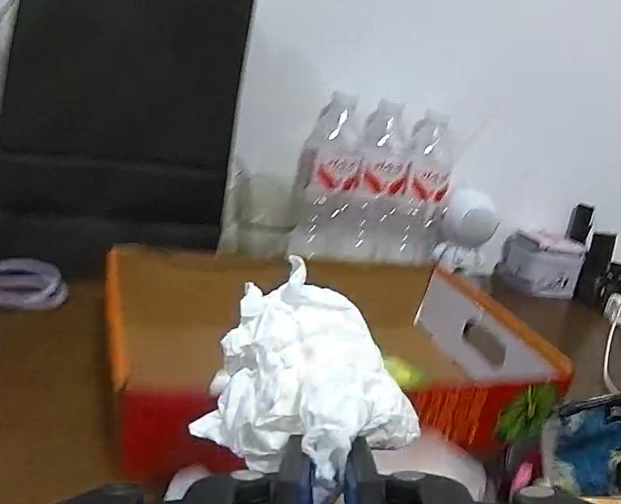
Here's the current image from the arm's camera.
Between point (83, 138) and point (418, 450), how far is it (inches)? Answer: 17.4 in
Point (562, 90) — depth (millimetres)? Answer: 810 mm
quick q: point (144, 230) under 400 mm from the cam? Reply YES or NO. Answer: NO
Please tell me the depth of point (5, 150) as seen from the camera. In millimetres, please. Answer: 539 mm
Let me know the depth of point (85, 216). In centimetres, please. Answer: 58.6 cm
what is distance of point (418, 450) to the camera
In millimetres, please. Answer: 342 mm
